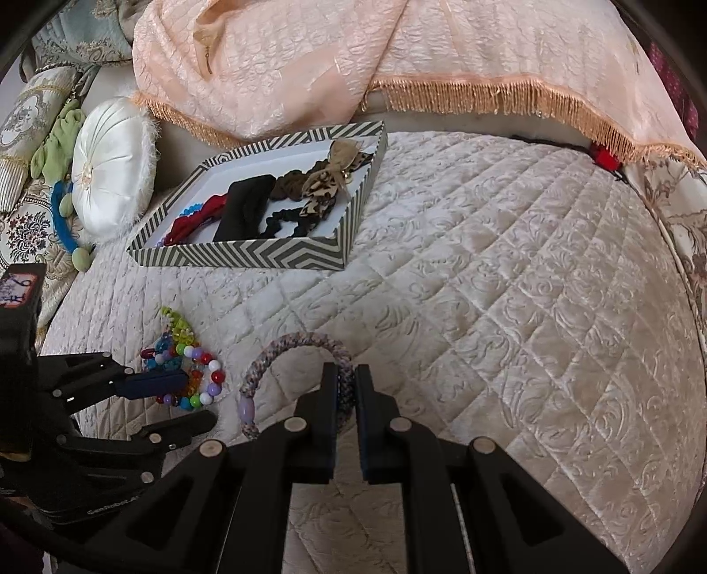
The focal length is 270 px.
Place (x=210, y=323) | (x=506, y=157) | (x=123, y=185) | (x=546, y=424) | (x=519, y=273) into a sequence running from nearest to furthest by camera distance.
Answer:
(x=546, y=424) → (x=519, y=273) → (x=210, y=323) → (x=506, y=157) → (x=123, y=185)

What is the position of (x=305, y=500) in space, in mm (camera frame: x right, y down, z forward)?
(-20, 108, 117)

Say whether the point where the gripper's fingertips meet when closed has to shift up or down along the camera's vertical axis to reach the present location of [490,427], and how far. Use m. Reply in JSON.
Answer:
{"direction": "down", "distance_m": 0.031}

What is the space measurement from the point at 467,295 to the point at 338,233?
0.320ft

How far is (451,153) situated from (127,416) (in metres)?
0.447

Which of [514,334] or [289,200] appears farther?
[289,200]

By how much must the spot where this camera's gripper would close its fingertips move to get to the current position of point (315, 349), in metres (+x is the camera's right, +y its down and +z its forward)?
(-0.018, -0.005, 0.046)

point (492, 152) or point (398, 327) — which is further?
point (492, 152)

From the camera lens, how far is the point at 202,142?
17.91 inches

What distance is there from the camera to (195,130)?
1.340ft

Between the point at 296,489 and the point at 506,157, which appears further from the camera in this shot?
the point at 506,157

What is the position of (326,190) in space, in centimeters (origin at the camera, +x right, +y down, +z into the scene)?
(-1.3, -10.0, 22.7)

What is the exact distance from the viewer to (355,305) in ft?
0.616

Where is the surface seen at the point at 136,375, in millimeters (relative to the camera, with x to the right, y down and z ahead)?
(-144, 52, 145)

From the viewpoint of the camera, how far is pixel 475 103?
0.830ft

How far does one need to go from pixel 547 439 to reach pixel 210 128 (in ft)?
2.051

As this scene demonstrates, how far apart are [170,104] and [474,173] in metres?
0.572

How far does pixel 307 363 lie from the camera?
0.170 metres

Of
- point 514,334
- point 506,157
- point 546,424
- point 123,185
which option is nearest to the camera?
point 546,424

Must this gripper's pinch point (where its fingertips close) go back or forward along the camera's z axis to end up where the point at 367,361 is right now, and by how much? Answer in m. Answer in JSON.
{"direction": "forward", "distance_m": 0.032}

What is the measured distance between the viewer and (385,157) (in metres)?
0.299

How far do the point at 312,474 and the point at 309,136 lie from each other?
1.278 ft

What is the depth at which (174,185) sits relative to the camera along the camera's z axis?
1.841ft

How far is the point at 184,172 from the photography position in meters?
0.533

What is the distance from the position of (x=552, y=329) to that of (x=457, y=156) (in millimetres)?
231

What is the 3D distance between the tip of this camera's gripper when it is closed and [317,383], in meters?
0.038

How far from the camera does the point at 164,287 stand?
0.270 meters
